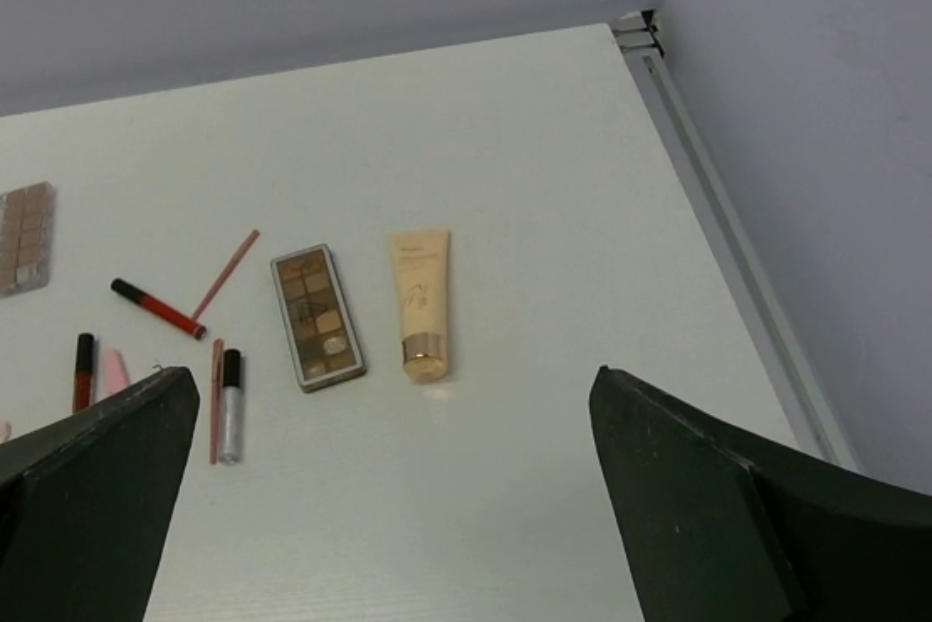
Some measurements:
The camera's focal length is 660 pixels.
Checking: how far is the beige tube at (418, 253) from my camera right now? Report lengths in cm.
54.6 cm
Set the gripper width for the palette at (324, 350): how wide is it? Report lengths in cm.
5.1 cm
